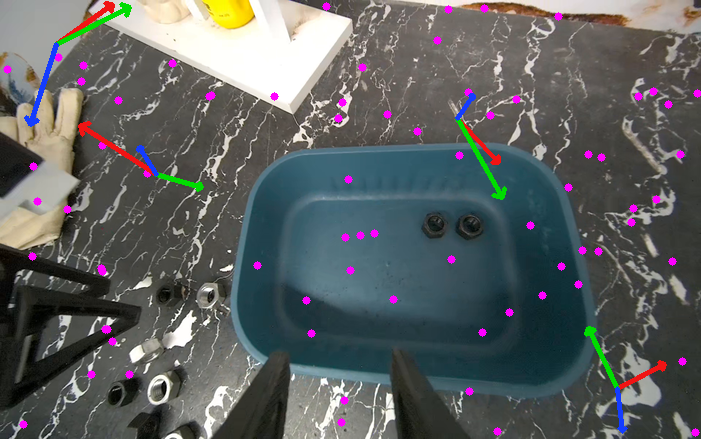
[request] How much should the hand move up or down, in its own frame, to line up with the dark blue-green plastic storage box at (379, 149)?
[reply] The gripper-frame vertical offset from the gripper line to the dark blue-green plastic storage box at (379, 149) comes out to 4.6 centimetres up.
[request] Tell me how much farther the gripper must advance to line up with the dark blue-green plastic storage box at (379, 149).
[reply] Looking down the gripper's axis, the fingertips are behind the dark blue-green plastic storage box at (379, 149) by 15.1 centimetres.
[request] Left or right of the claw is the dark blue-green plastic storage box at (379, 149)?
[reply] Horizontally, the dark blue-green plastic storage box at (379, 149) is offset from the gripper to the right.
